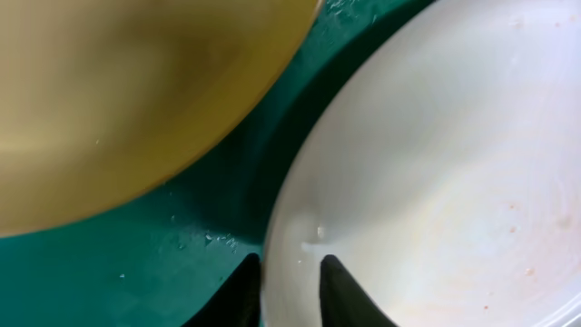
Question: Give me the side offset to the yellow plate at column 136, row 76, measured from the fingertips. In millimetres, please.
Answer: Roughly 44 millimetres to the left.

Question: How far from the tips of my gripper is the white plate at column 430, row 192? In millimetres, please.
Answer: About 60 millimetres straight-line.

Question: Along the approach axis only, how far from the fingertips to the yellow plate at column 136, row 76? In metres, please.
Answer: I'd say 0.015 metres.

